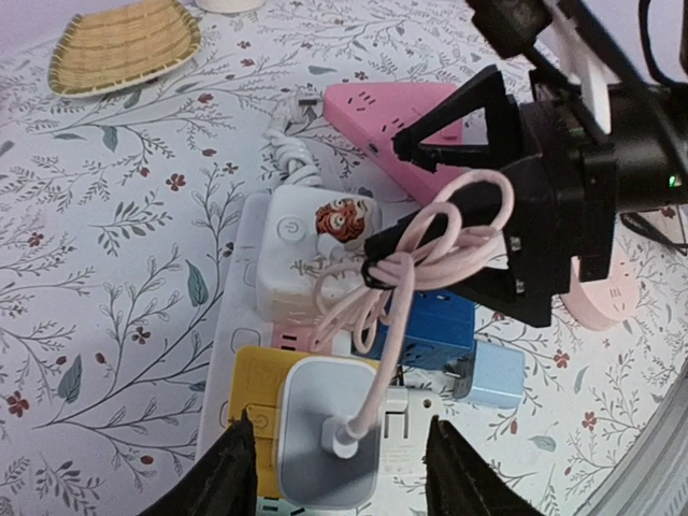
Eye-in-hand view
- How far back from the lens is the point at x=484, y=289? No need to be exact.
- About 14 centimeters from the camera.
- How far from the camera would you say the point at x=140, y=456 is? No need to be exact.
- 17 centimeters from the camera.
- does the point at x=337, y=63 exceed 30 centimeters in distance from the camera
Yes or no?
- yes
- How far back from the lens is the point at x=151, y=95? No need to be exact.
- The depth is 31 centimeters.
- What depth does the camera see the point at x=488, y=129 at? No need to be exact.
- Looks like 19 centimeters.
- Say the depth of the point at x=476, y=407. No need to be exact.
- The point at x=476, y=407 sits about 23 centimeters away.
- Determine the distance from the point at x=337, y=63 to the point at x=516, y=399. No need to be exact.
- Somewhere around 37 centimeters.
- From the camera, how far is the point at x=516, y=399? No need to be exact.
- About 21 centimeters from the camera.
